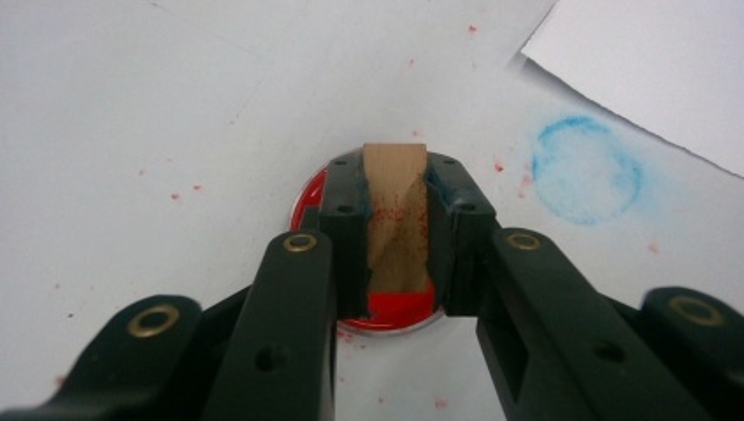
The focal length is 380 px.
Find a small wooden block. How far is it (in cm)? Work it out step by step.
Location: (393, 162)
Edge pixels: (394, 143), (398, 292)
Size in the image = sqrt((398 - 394)^2 + (292 - 143)^2) = 149 px
True size ≈ 4.1 cm
Distance = focal length * true size / size in the image = 380 * 4.1 / 149 = 10.5 cm
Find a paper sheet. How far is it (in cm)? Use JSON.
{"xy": [646, 55], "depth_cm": 17.3}
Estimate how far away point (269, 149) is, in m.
0.185
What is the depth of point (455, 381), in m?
0.156
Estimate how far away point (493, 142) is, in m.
0.174
